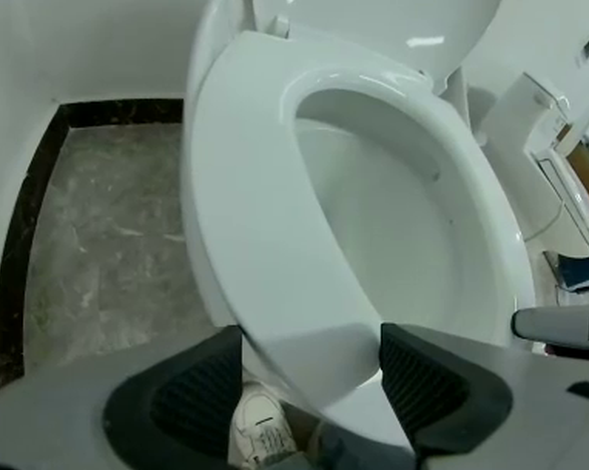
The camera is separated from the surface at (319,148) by 13.6 inches.
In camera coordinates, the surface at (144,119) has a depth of 23.7 inches.
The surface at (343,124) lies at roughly 12.4 inches from the camera.
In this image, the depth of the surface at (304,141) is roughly 12.8 inches.
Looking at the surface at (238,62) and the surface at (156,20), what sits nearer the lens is the surface at (238,62).
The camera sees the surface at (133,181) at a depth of 21.0 inches.
